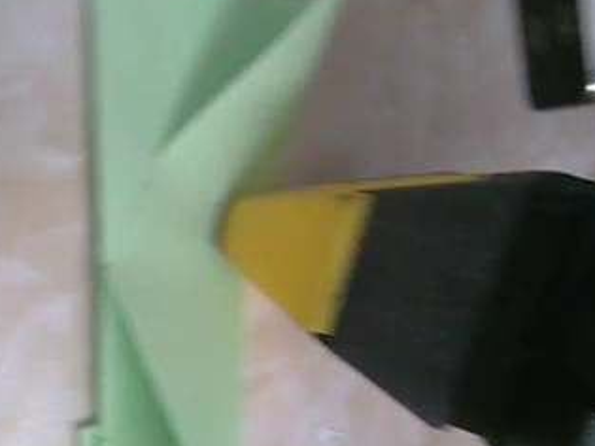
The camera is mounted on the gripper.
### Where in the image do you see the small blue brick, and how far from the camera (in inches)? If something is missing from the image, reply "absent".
absent

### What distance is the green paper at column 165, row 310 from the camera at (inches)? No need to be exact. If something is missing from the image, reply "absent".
7 inches.

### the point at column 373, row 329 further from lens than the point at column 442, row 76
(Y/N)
N.

